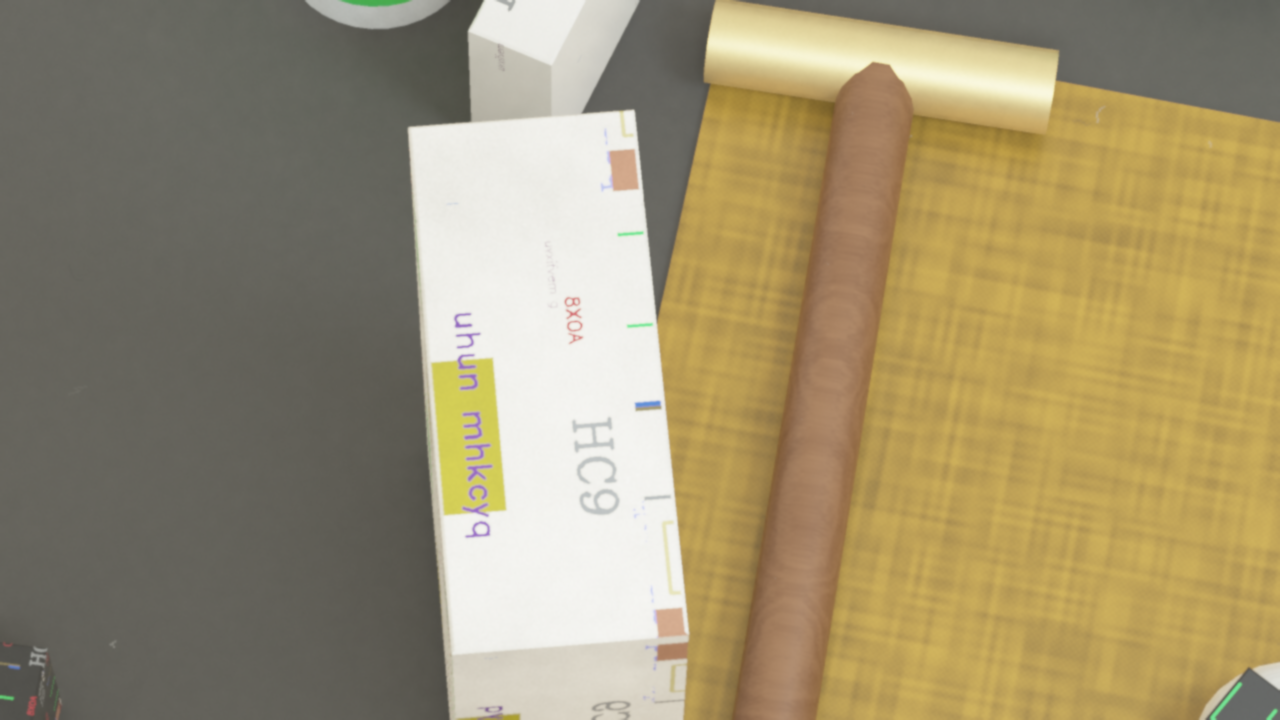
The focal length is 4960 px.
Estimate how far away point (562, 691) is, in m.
1.308
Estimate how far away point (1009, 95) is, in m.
1.563
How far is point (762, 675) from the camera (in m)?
1.481
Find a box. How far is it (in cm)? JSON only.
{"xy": [547, 422], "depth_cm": 130.1}
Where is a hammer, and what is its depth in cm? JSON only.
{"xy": [844, 287], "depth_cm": 153.3}
